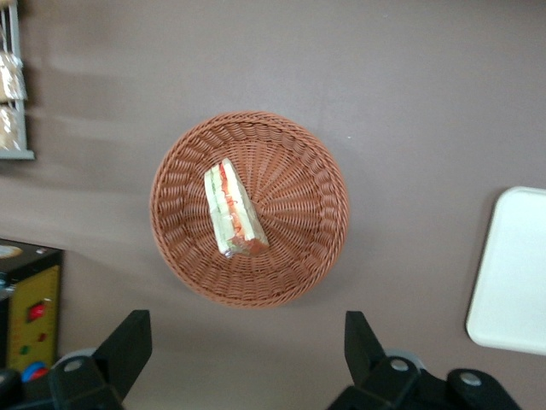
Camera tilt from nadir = 8°
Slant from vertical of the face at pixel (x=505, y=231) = 90°
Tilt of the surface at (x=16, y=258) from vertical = 1°
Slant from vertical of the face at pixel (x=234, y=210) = 53°
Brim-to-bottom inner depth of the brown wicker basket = 4.4 cm
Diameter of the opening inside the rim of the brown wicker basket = 27.5 cm
